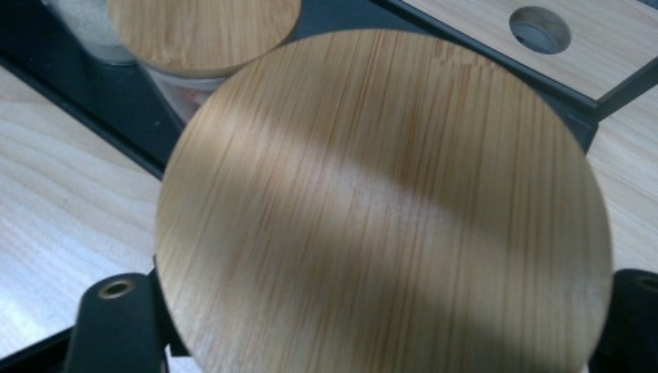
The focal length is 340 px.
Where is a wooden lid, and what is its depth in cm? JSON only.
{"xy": [194, 38], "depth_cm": 11.5}
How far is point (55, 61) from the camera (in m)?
0.207
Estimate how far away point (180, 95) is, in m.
0.127
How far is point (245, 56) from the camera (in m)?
0.113
